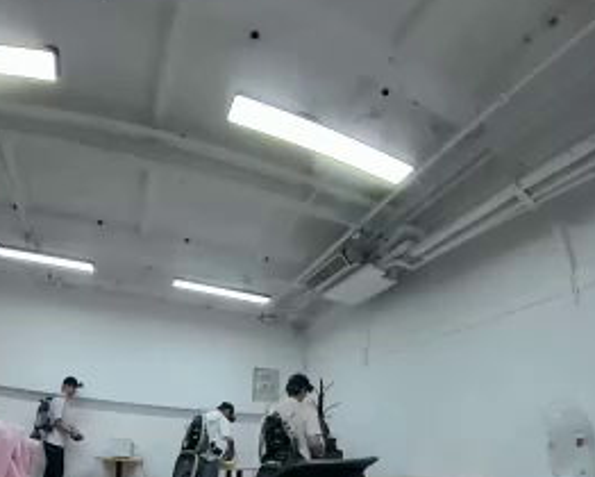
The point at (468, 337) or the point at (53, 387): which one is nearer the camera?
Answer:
the point at (468, 337)
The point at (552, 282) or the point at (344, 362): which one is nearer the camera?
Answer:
the point at (552, 282)
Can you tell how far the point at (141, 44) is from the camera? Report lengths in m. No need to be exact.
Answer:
about 2.5 meters
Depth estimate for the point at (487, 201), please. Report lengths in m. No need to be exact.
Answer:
about 2.4 meters
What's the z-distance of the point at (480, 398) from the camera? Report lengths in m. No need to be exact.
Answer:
about 2.6 meters
